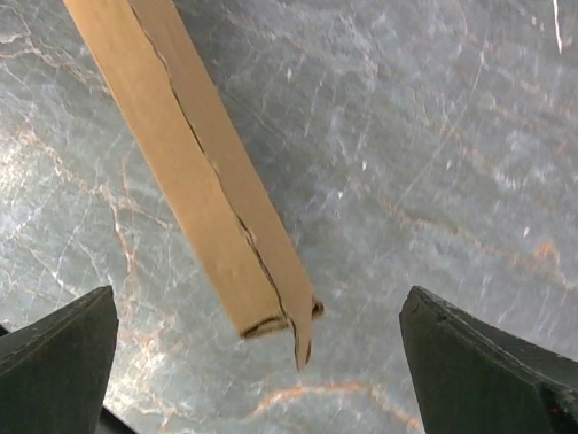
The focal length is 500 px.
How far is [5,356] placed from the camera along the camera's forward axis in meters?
0.087

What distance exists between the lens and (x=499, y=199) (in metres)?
0.338

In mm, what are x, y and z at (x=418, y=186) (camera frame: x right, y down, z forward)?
(83, -19, 326)

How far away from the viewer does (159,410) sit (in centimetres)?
29.4

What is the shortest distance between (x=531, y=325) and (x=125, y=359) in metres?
0.271

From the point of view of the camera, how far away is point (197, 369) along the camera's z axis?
0.299 meters

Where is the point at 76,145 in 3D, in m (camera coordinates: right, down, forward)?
(-0.123, -0.041, 0.282)

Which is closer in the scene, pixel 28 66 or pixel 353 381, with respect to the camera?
pixel 28 66

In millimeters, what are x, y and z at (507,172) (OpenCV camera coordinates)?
(145, -29, 338)

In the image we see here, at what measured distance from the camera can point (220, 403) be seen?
302 millimetres

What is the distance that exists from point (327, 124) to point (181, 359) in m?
0.170

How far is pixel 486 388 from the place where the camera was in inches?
3.65

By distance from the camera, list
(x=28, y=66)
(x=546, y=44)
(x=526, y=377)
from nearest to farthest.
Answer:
(x=526, y=377)
(x=28, y=66)
(x=546, y=44)

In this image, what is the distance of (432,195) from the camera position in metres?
0.328

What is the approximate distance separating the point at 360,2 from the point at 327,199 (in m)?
0.123

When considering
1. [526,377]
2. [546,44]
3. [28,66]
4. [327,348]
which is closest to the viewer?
[526,377]

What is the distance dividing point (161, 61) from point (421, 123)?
0.215 metres

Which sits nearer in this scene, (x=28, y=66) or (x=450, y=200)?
(x=28, y=66)

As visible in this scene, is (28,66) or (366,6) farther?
(366,6)

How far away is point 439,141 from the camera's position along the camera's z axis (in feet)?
1.076

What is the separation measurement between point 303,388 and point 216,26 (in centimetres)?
22.9

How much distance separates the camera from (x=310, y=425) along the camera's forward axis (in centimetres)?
31.4

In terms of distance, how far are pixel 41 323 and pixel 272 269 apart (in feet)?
0.245
